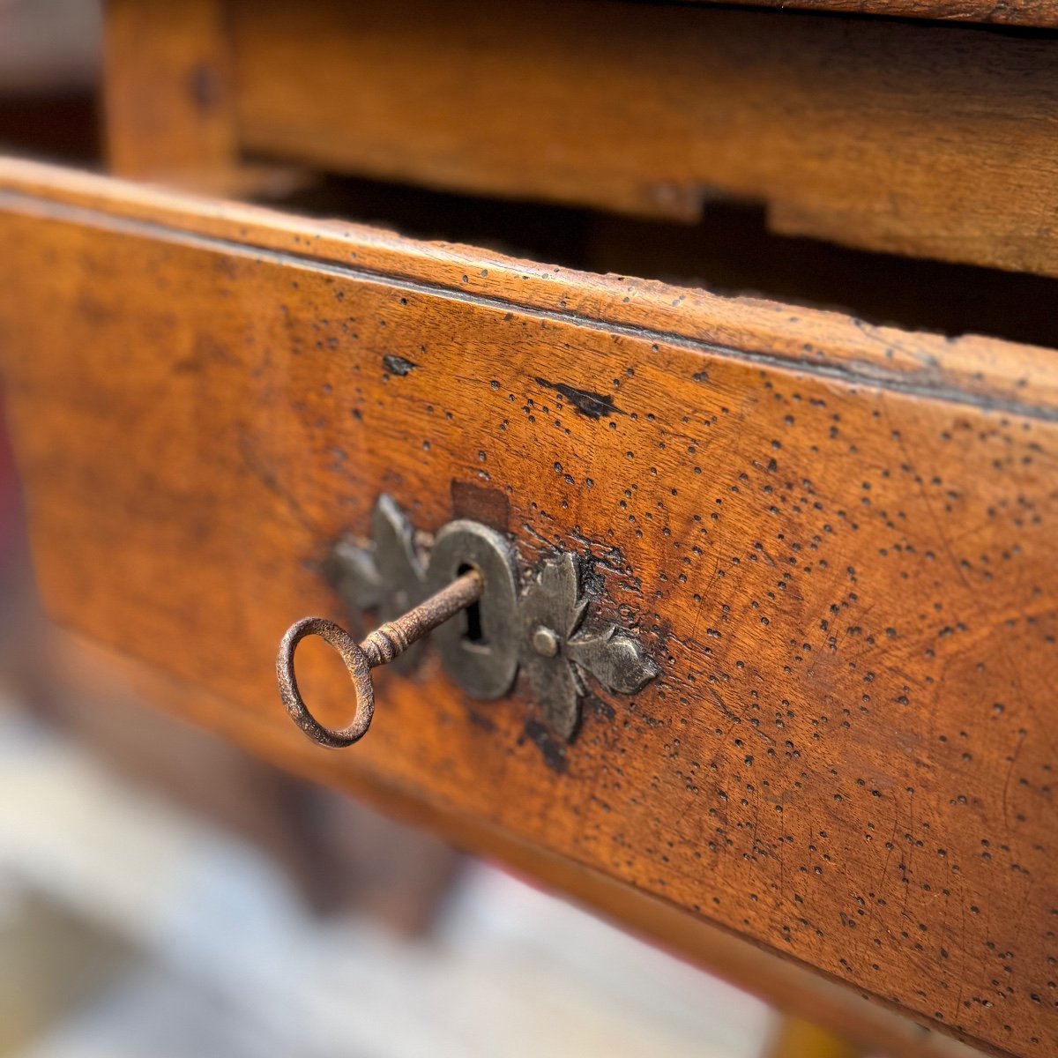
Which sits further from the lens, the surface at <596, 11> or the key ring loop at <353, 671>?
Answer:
the surface at <596, 11>
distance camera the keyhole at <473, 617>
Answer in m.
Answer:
about 0.402m
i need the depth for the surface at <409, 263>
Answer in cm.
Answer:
about 37.2cm
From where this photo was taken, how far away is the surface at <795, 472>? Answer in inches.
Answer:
about 13.2in
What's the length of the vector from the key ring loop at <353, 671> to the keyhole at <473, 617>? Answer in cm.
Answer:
about 5.1cm
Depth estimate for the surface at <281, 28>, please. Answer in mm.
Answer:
about 517mm
